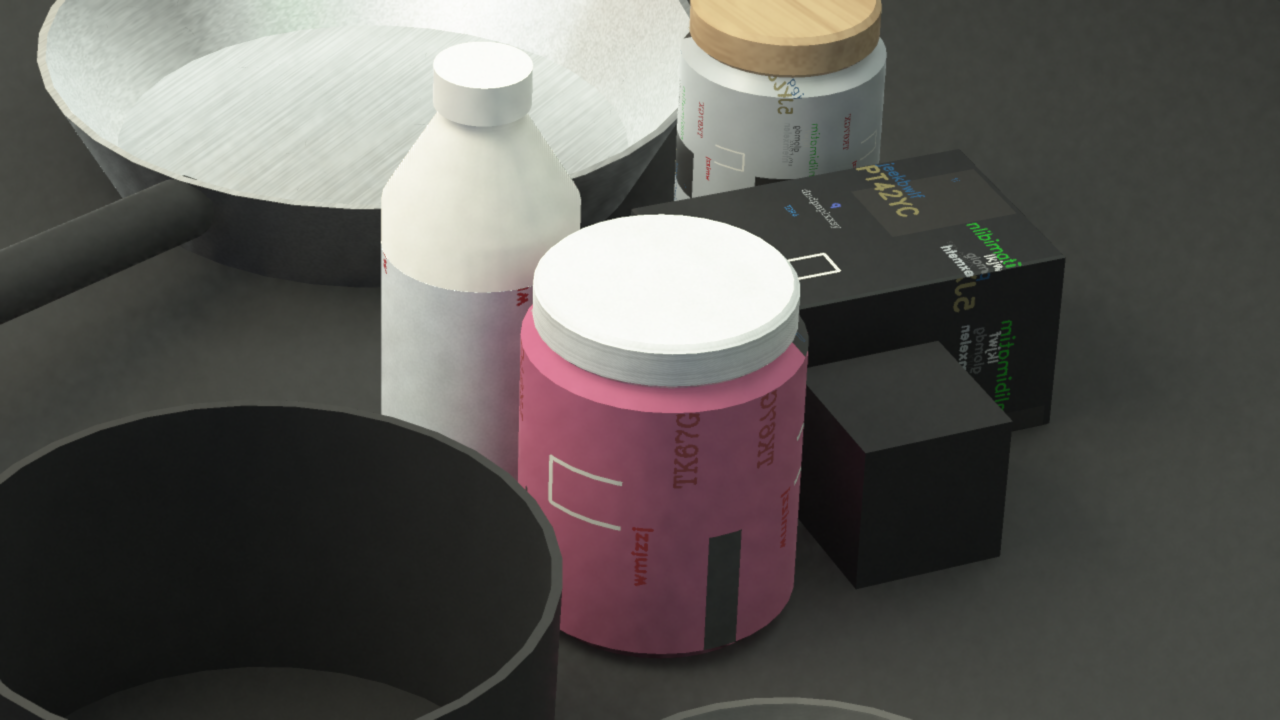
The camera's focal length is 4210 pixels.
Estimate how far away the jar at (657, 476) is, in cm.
127.6
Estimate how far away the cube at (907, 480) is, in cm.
133.4
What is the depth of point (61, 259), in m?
1.36
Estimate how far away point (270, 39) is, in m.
1.60
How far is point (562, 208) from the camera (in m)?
1.28
